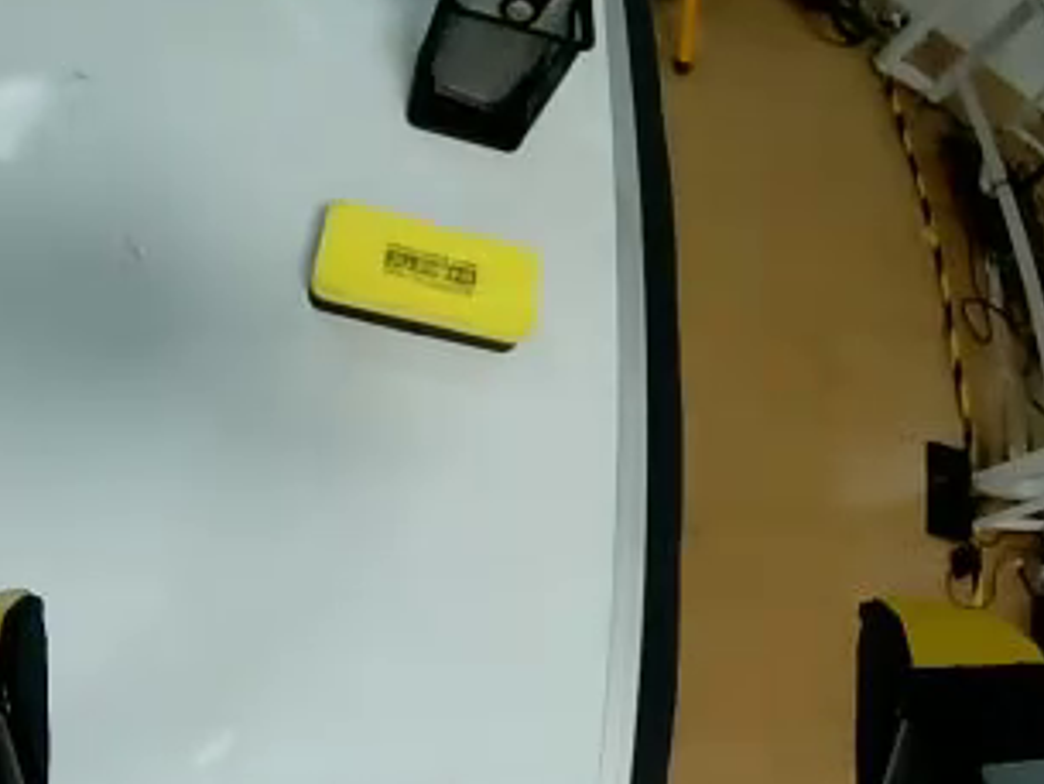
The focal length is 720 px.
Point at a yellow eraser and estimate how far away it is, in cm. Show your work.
Position in the image: (385, 265)
Opposite edges: (316, 250), (536, 305)
Size in the image = √((536 − 316)² + (305 − 250)²) = 227 px
Physical size ≈ 10.9 cm
Distance = focal length × physical size / size in the image = 720 × 10.9 / 227 = 34.6 cm
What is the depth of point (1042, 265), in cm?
176.0
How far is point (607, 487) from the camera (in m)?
0.353
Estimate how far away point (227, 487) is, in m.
0.301
